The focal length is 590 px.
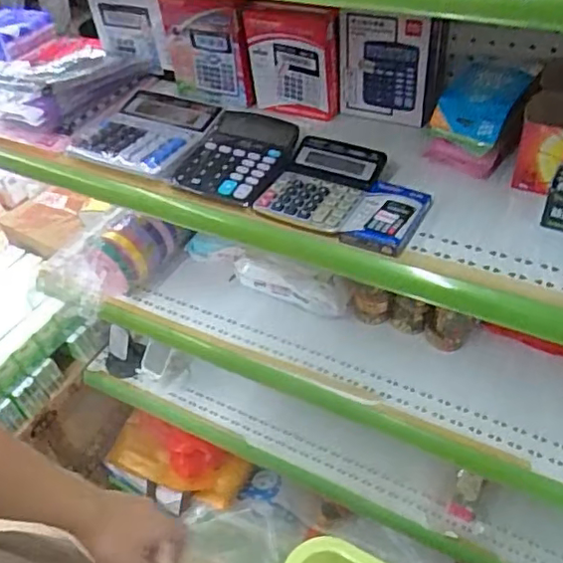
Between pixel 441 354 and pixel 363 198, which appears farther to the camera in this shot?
pixel 441 354

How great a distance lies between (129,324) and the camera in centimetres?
98.0

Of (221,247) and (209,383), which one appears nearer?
(221,247)

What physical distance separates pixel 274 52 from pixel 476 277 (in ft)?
1.361

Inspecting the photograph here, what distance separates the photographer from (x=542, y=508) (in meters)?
0.907

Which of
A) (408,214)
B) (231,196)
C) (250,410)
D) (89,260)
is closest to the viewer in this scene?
(408,214)

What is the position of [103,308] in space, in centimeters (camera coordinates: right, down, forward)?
(-29.5, 4.5, 98.0)

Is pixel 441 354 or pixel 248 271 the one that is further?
pixel 248 271

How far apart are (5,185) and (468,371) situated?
4.483 ft

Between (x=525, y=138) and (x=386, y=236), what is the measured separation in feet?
0.660

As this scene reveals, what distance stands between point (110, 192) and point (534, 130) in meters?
0.516

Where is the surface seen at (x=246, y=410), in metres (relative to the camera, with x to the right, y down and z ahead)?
(-0.067, 0.243, 1.112)

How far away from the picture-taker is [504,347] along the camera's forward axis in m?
0.820

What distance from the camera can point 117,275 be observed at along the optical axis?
960 mm

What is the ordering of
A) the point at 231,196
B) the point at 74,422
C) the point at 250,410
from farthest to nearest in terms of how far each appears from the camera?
the point at 74,422 > the point at 250,410 > the point at 231,196

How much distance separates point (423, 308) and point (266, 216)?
1.028ft

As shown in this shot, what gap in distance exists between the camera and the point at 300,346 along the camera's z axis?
0.896m

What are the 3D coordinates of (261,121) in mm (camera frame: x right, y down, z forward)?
(-26, -203, 749)

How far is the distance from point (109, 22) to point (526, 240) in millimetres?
843

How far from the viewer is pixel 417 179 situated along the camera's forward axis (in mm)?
733

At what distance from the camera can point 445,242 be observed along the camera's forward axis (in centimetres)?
61.6

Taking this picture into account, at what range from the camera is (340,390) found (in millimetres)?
821

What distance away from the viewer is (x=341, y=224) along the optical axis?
636 millimetres
